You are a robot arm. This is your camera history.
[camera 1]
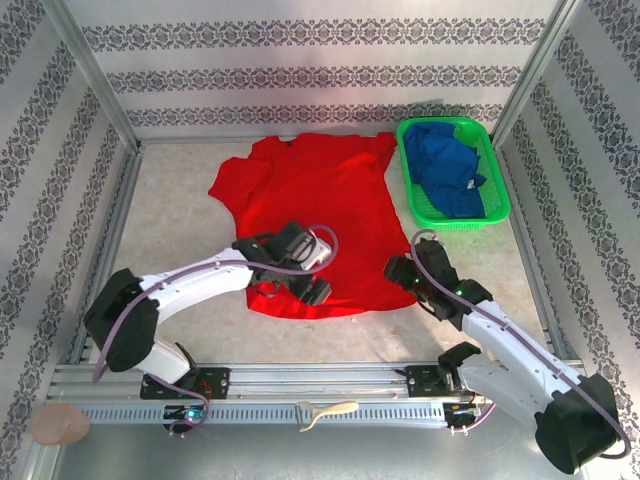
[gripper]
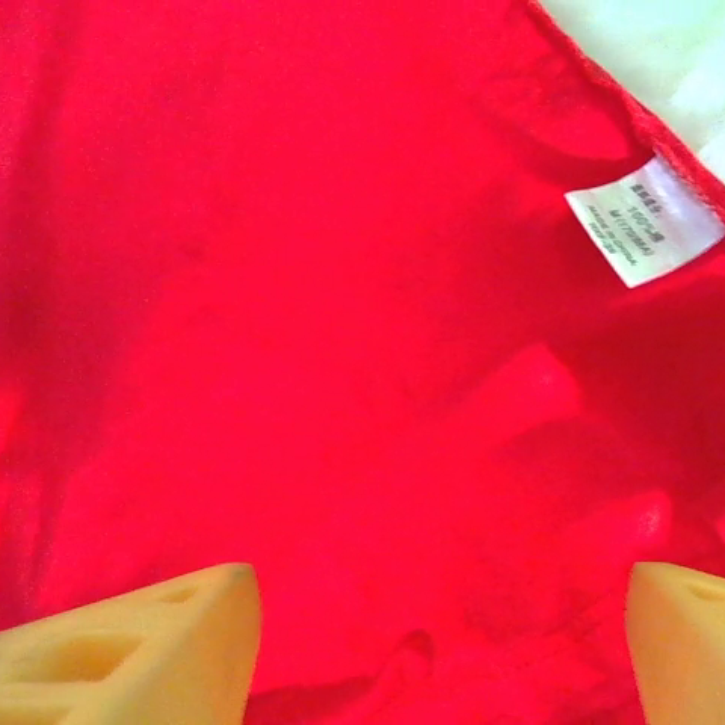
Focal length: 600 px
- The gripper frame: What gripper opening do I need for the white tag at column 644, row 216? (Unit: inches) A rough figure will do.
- 1 inch
